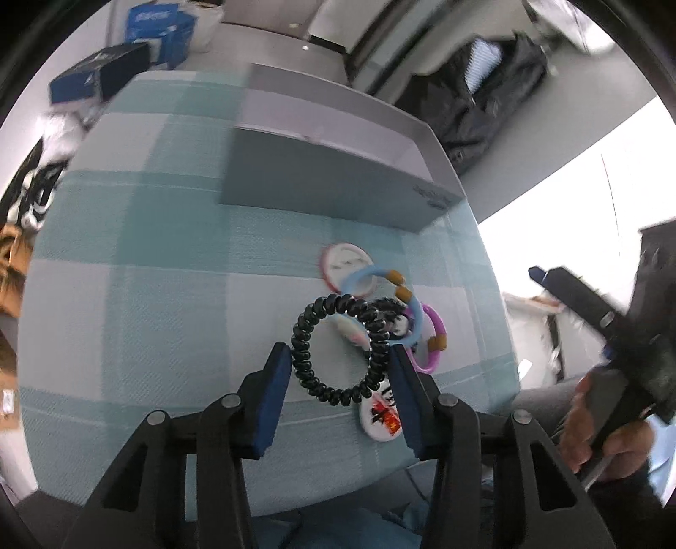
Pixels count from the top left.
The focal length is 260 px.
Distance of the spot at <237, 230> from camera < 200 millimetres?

Yes

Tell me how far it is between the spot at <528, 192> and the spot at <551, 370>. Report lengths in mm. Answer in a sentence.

Measured point to point, the spot at <528, 192> and the spot at <551, 370> are 1642 millimetres apart.

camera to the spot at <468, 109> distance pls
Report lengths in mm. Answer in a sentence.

The spot at <468, 109> appears at a camera distance of 369 millimetres.

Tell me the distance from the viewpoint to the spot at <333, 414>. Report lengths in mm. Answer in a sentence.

The estimated depth of the spot at <333, 414> from the camera is 141 millimetres.

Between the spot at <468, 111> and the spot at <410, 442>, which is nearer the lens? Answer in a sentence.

Of the spot at <410, 442> and the spot at <468, 111>, nearest the camera position is the spot at <410, 442>.

